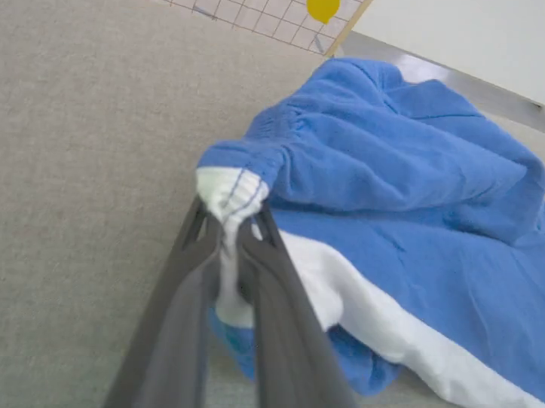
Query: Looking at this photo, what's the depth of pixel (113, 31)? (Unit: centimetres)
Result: 23.0 centimetres
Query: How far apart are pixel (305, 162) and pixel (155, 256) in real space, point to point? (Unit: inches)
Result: 3.2 inches
